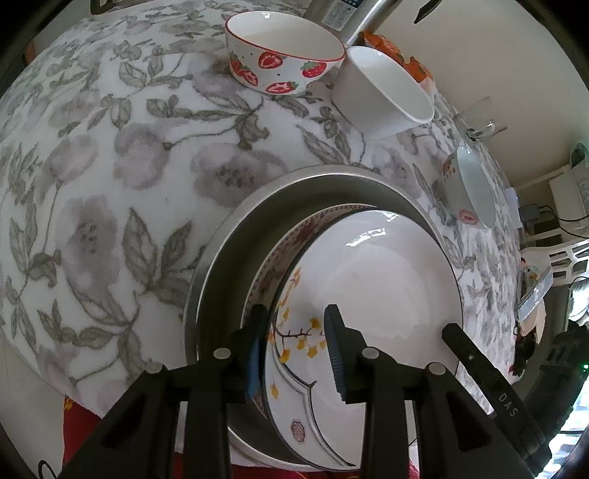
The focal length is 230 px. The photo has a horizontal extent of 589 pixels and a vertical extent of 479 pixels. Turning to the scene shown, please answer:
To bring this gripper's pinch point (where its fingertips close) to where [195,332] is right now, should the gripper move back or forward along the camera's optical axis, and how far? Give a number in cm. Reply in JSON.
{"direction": "back", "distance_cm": 2.8}

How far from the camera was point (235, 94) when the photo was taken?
0.542 feet

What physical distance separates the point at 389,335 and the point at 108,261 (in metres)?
0.211

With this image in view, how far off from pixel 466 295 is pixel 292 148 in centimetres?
29.0

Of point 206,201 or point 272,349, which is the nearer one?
point 272,349

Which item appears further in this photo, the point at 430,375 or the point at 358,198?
the point at 358,198

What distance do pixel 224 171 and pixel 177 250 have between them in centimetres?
6.6

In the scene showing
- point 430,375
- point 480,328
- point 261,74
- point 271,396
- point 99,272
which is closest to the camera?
point 430,375

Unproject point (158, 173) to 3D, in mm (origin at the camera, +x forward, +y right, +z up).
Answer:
(135, -98, 58)

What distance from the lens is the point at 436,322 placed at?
0.548 ft

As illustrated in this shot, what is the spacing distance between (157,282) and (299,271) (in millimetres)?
93

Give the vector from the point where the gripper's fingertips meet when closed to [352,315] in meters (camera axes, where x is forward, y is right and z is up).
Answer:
(0.015, 0.040, -0.007)

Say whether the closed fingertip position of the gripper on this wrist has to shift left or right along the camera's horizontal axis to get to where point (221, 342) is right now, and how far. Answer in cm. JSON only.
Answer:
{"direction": "left", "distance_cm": 3.8}

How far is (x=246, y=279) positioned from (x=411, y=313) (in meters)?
0.136

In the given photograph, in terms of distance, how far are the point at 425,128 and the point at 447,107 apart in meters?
0.224

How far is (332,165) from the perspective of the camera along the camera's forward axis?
147 millimetres

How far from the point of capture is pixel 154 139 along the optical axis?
5.32 inches

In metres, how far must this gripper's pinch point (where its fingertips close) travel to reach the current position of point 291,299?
0.016

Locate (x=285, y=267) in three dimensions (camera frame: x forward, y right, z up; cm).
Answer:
(11.3, -0.4, -0.7)

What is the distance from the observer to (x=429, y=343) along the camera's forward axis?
164 millimetres

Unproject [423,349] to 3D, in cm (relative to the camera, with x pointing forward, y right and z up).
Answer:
(16.2, 11.4, -8.4)

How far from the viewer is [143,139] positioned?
0.132 meters

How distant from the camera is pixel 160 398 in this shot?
5.2 cm

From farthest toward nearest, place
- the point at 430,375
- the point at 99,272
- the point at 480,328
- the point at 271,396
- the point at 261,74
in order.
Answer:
the point at 480,328
the point at 261,74
the point at 99,272
the point at 271,396
the point at 430,375

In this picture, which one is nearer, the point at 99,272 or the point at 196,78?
the point at 99,272

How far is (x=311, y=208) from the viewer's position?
13.7 cm

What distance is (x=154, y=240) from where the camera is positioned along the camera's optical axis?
0.130 meters
